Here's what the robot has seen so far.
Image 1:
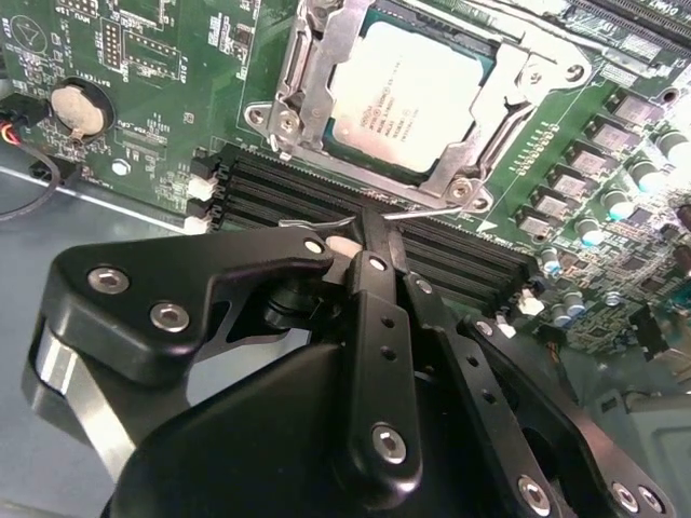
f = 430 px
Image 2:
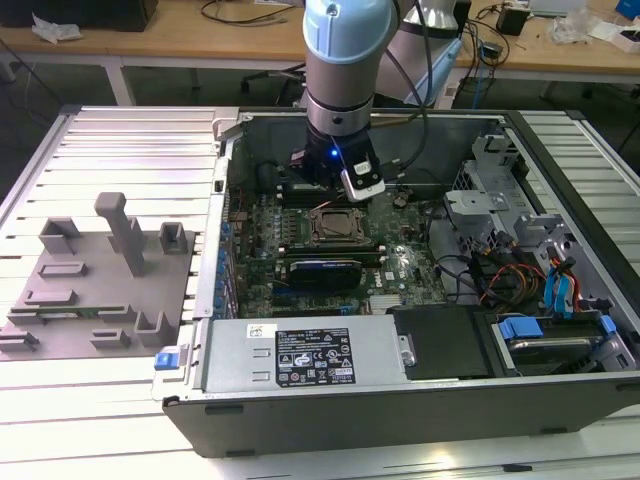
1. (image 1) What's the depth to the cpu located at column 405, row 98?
142 millimetres.
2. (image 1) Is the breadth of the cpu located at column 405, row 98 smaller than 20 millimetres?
No.
